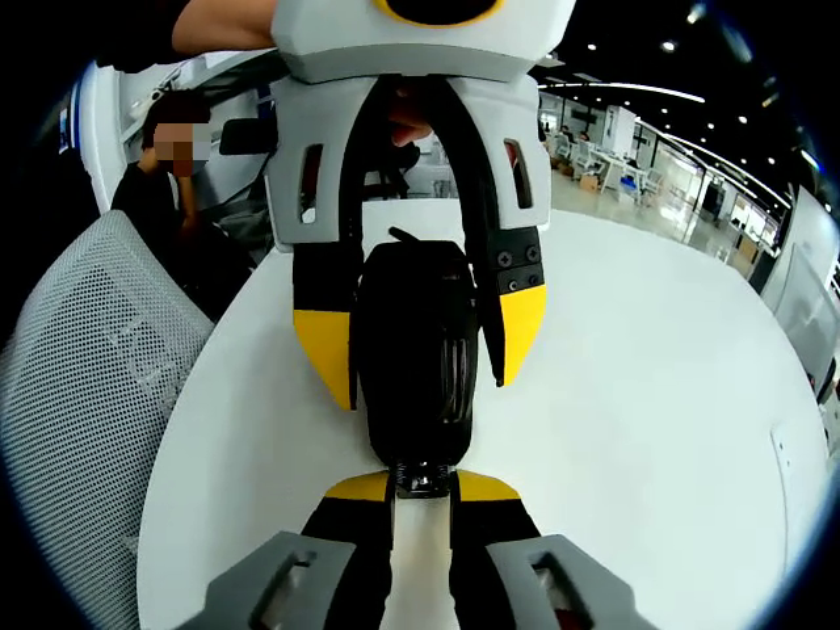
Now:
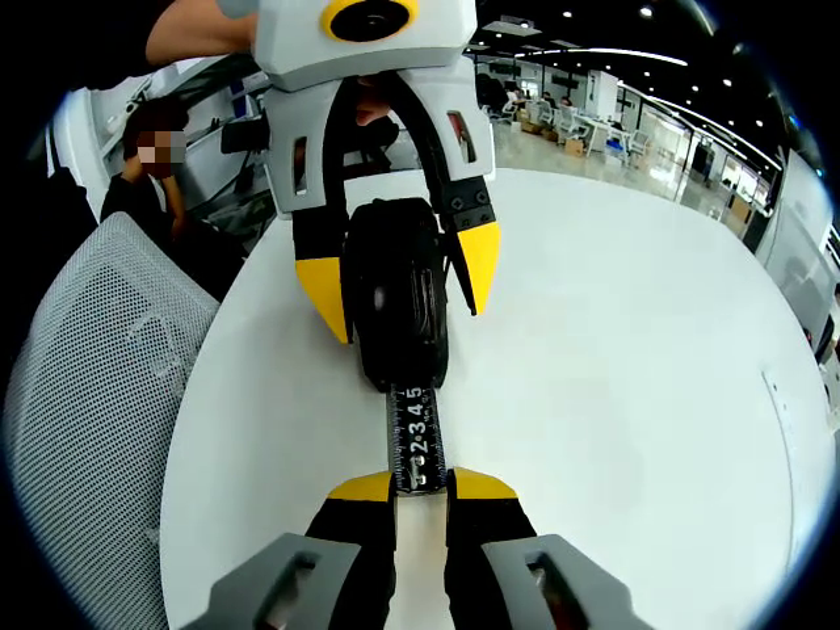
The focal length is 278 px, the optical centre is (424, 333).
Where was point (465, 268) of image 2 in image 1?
[501, 337]
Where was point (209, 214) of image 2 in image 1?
[221, 218]
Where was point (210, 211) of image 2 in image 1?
[223, 215]
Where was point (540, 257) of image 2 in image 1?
[568, 315]
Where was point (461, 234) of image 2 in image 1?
[504, 298]
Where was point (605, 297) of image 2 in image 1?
[633, 363]
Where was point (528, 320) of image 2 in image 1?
[555, 391]
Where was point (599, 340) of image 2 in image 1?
[624, 413]
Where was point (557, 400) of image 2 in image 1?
[579, 482]
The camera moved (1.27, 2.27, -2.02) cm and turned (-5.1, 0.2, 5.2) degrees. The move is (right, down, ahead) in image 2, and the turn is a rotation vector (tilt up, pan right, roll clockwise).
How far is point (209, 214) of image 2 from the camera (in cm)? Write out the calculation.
In image 1: (221, 218)
Lens distortion: too large to triangulate
Depth by eye: about 73.9 cm
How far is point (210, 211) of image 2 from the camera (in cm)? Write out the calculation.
In image 1: (223, 215)
Lens distortion: too large to triangulate
Depth by eye: about 73.9 cm
